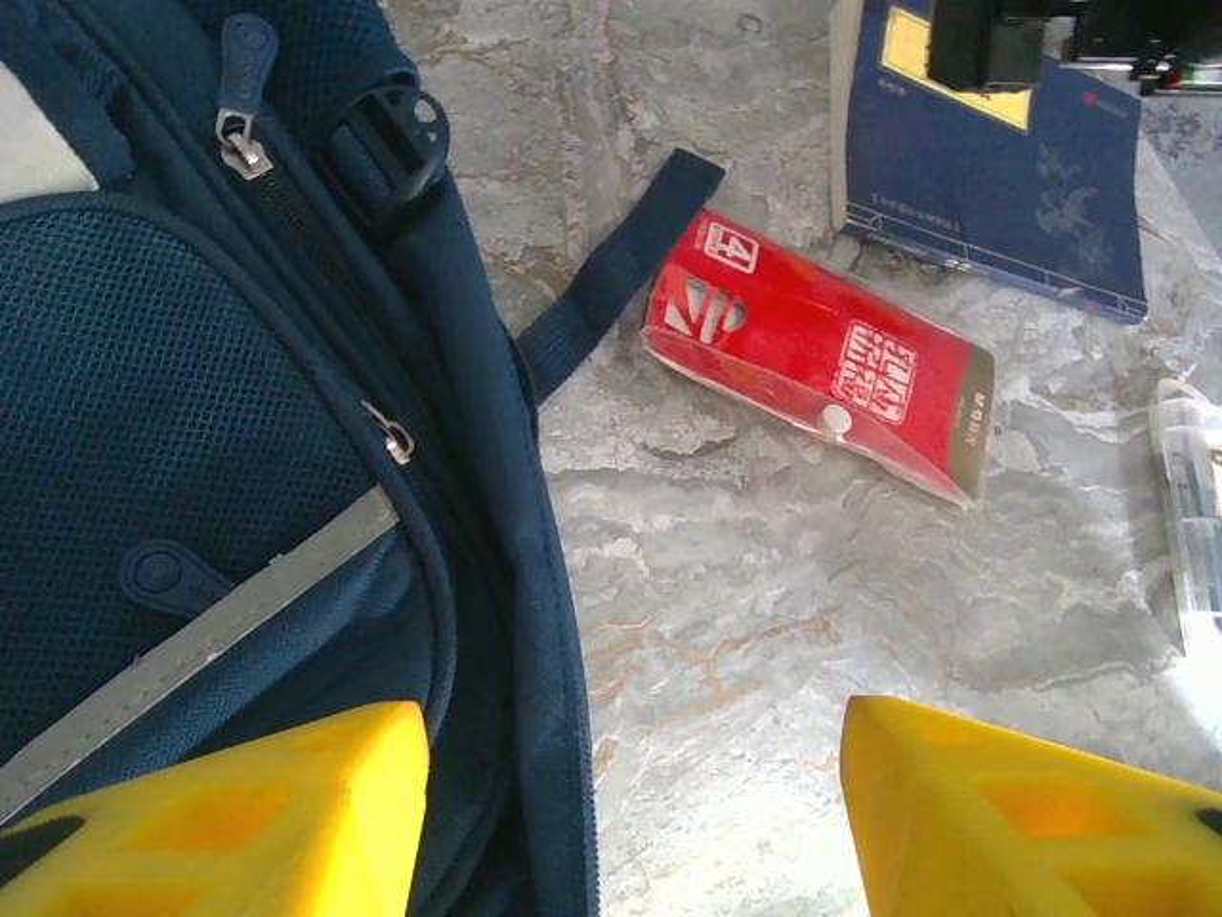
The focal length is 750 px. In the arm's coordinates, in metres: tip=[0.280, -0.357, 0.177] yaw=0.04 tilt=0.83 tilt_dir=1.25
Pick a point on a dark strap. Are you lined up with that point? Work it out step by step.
Dark strap: pixel (631, 256)
Where the gripper would land if lowered straight down: (485, 721)
Gap right in the picture ≈ 0.053 m
Gap up in the picture ≈ 0.165 m
Picture right, in the arm's axes = (cos(yaw), sin(yaw)) = (cos(0.04), sin(0.04)) = (0.999, 0.040)
Picture up, in the arm's axes = (-sin(yaw), cos(yaw)) = (-0.040, 0.999)
Move = gap right × picture right + gap up × picture up = 0.053 × (0.999, 0.040) + 0.165 × (-0.040, 0.999) = (0.046, 0.167) m
Target = tip + move = (0.280, -0.357) + (0.046, 0.167) = (0.326, -0.190) m
Distance to move = √(0.046² + 0.167²) = 0.173 m
Lined up (within 0.02 m)? 0.173 ≥ 0.02, so no
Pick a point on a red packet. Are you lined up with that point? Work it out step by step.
Red packet: pixel (745, 316)
Where the gripper would land if lowered straight down: (485, 721)
Gap right in the picture ≈ 0.103 m
Gap up in the picture ≈ 0.152 m
Picture right, in the arm's axes = (cos(yaw), sin(yaw)) = (cos(0.04), sin(0.04)) = (0.999, 0.040)
Picture up, in the arm's axes = (-sin(yaw), cos(yaw)) = (-0.040, 0.999)
Move = gap right × picture right + gap up × picture up = 0.103 × (0.999, 0.040) + 0.152 × (-0.040, 0.999) = (0.097, 0.156) m
Target = tip + move = (0.280, -0.357) + (0.097, 0.156) = (0.377, -0.201) m
Distance to move = √(0.097² + 0.156²) = 0.184 m
Lined up (within 0.02 m)? 0.184 ≥ 0.02, so no
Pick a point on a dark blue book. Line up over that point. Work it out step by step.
Dark blue book: pixel (1007, 186)
Where the gripper would land if lowered straight down: (485, 721)
Gap right in the picture ≈ 0.251 m
Gap up in the picture ≈ 0.247 m
Picture right, in the arm's axes = (cos(yaw), sin(yaw)) = (cos(0.04), sin(0.04)) = (0.999, 0.040)
Picture up, in the arm's axes = (-sin(yaw), cos(yaw)) = (-0.040, 0.999)
Move = gap right × picture right + gap up × picture up = 0.251 × (0.999, 0.040) + 0.247 × (-0.040, 0.999) = (0.241, 0.257) m
Target = tip + move = (0.280, -0.357) + (0.241, 0.257) = (0.521, -0.100) m
Distance to move = √(0.241² + 0.257²) = 0.352 m
Lined up before the move (within 0.02 m)? 0.352 ≥ 0.02, so no
